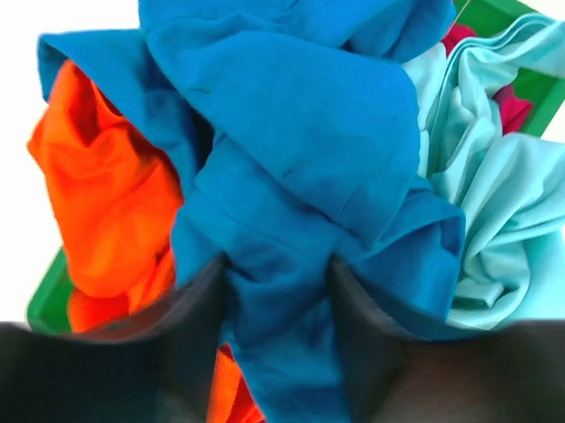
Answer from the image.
(1) If I flick the blue cloth near 505,180 sideways toward whichever left-or-right border of the image is closest, does it go left or right?
Solution: Right
(2) Is the claim 'the blue cloth near 505,180 is not on the right side of the photo' correct?
Solution: No
